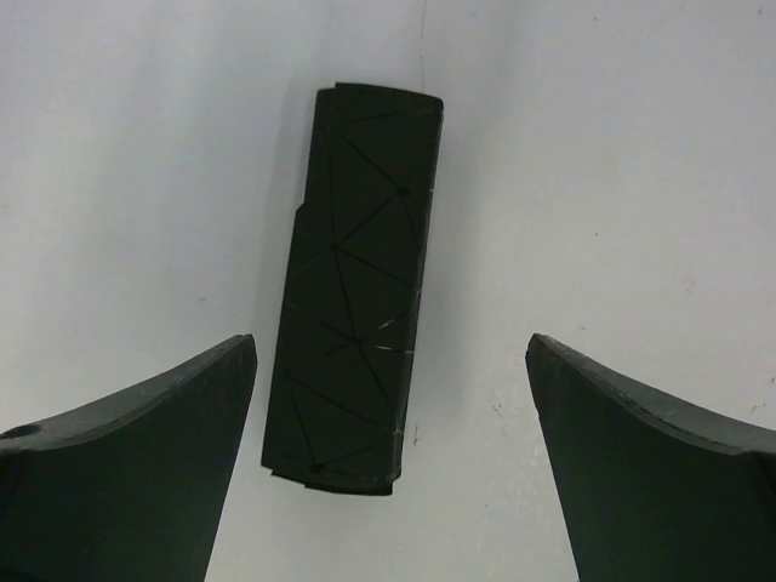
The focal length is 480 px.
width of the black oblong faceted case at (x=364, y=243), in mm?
54 millimetres
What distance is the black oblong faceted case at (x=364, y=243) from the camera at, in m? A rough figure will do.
0.19 metres
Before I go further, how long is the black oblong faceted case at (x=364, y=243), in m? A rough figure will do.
0.16 metres
